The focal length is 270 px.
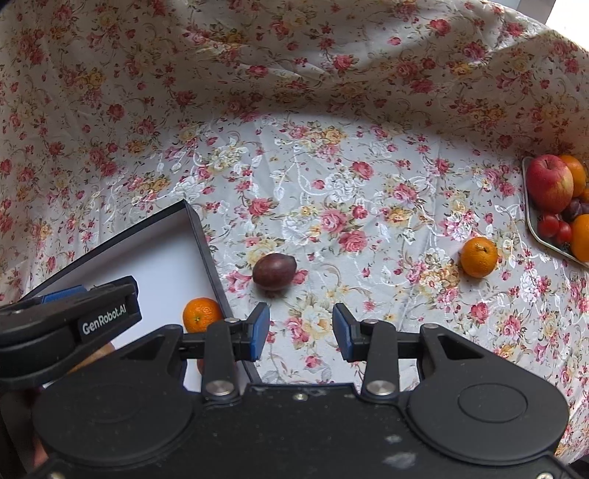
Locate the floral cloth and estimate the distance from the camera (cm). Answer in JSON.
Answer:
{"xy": [295, 111], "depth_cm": 34.5}

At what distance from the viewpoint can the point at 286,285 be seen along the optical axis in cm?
25.3

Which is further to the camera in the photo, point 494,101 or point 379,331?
point 494,101

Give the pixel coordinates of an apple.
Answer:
(549, 182)

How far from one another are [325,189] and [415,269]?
5.07 inches

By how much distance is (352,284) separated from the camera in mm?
262

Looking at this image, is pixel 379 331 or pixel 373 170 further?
pixel 373 170

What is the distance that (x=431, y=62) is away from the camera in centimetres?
25.1

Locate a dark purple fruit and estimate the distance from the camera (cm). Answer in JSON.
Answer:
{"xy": [274, 272], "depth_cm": 24.2}

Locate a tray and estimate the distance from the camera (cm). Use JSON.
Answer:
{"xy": [530, 217], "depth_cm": 27.3}

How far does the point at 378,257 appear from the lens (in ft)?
0.89

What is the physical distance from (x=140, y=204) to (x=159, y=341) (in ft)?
0.93

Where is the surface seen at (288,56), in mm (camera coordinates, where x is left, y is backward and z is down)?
(17, -292, -235)

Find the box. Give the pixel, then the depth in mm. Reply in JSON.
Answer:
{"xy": [201, 236], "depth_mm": 258}

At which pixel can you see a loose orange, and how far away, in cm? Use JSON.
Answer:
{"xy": [479, 257], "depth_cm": 23.3}

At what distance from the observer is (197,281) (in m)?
0.26

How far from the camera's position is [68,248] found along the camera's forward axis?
28.9 centimetres

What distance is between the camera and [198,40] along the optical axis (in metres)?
0.25

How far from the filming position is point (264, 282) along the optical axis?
9.59 inches

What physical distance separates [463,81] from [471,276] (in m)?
0.23

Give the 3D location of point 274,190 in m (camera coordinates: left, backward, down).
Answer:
(0.031, -0.302, -0.056)

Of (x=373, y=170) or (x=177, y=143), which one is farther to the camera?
(x=177, y=143)

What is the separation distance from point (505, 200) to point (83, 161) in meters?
0.61
